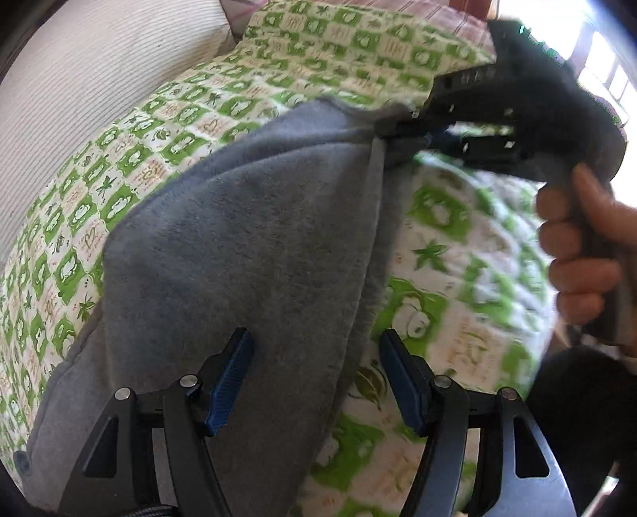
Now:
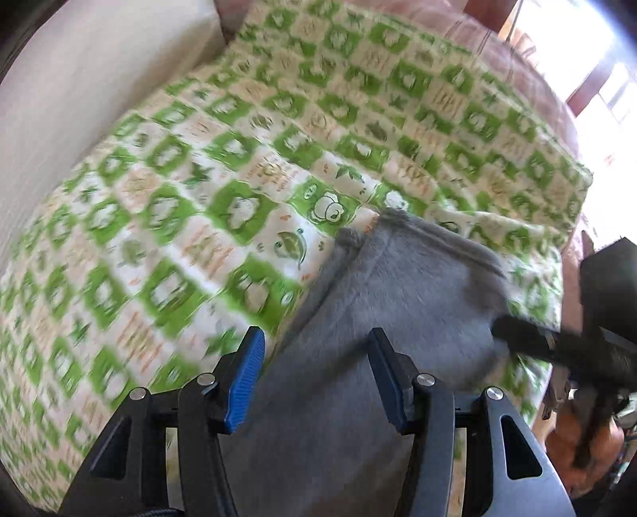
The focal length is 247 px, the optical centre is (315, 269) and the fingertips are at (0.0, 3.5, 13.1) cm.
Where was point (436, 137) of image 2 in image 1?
[389, 72]
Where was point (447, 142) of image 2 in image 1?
[398, 73]
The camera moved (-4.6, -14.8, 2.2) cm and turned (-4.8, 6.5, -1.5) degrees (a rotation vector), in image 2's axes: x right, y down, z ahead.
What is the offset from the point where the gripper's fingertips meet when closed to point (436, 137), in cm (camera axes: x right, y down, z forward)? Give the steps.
Match in image 1: (389, 72)
Lens distortion: too large to triangulate
Estimated depth ≈ 20.5 cm
Right of the camera ≈ 12.4 cm
Down from the camera ≈ -13.5 cm
Offset = (right, down, depth) - fingertips = (12.4, -13.5, 20.5) - (0.0, 3.5, 13.1) = (12.4, -17.0, 7.4) cm
Is that point where the fingertips would close? no
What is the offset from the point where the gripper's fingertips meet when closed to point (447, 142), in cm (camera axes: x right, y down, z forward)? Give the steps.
Match in image 1: (398, 73)
Lens distortion: too large to triangulate
Estimated depth ≈ 20.5 cm
Right of the camera ≈ 13.7 cm
Down from the camera ≈ -13.2 cm
Offset = (right, down, depth) - fingertips = (13.7, -13.2, 20.5) - (0.0, 3.5, 13.1) = (13.7, -16.7, 7.4) cm
Is that point where the fingertips would close? no
